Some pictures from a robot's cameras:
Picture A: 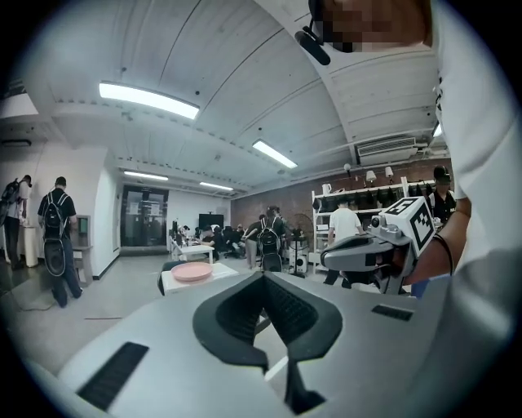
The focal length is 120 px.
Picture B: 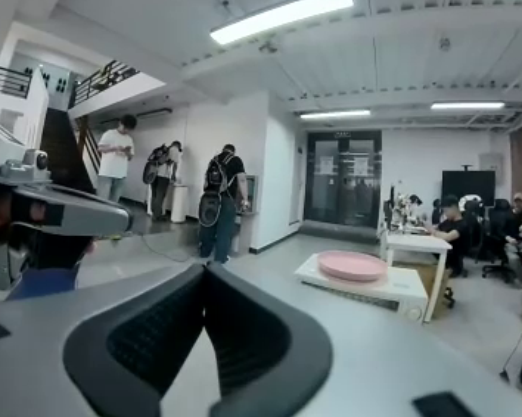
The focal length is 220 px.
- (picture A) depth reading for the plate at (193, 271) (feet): 2.3
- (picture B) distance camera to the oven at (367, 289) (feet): 2.3
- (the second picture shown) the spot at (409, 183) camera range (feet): 16.0
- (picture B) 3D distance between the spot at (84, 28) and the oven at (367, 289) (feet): 10.4
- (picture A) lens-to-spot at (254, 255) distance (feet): 11.1
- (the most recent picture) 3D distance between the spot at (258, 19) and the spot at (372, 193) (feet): 16.6
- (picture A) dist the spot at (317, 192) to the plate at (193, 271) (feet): 11.7
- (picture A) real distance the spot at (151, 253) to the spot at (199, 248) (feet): 11.5
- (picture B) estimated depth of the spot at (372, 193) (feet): 17.9
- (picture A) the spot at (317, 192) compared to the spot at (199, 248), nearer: spot at (199, 248)
